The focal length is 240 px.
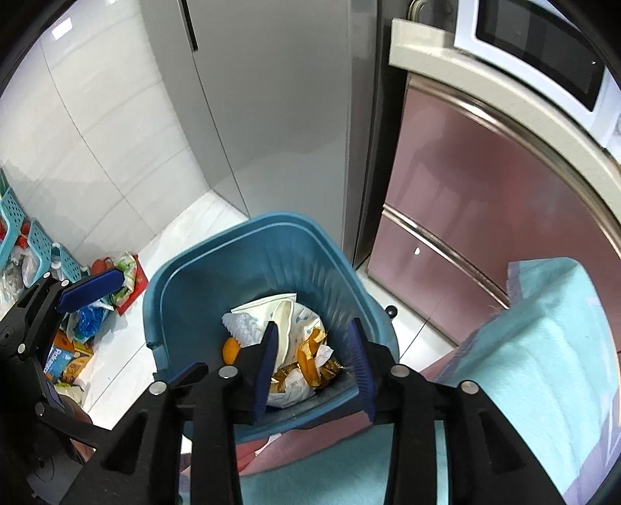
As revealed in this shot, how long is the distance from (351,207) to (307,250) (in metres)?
0.346

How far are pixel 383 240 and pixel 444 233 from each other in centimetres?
19.3

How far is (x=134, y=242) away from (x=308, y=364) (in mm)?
1341

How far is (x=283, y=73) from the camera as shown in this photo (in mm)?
344

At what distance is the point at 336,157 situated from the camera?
1.478 feet

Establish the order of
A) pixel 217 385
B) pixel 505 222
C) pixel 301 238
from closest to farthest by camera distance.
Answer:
pixel 217 385, pixel 301 238, pixel 505 222

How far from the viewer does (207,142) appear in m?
0.828

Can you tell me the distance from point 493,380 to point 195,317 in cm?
29.8

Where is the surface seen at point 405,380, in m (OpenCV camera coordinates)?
(0.031, 0.038, 0.070)

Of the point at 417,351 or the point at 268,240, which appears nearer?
the point at 268,240

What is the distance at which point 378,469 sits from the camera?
0.088m

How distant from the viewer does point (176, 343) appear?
202mm

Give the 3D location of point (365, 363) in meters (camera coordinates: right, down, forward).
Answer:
(0.021, 0.037, 0.087)

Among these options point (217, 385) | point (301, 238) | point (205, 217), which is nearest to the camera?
point (217, 385)

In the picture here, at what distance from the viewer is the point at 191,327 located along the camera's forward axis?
0.246 meters

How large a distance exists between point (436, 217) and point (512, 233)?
174 mm

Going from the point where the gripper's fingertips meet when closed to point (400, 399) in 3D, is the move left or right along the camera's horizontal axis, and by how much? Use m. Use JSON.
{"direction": "right", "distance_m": 0.028}

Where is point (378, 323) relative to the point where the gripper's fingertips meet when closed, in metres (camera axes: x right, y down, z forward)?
(0.051, 0.007, 0.053)

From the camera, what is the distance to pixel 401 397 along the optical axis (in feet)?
0.217

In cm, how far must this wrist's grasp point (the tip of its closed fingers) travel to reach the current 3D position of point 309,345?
16.8

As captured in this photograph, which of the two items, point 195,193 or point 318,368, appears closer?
point 318,368

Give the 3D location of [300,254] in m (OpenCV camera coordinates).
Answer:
(-0.014, -0.017, 0.283)

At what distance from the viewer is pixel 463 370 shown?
0.150 m

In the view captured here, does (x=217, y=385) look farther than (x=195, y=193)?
No

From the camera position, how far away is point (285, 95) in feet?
1.292

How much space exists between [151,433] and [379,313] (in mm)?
175

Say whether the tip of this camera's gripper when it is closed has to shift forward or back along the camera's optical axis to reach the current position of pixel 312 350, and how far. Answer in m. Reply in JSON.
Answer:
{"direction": "forward", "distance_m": 0.156}
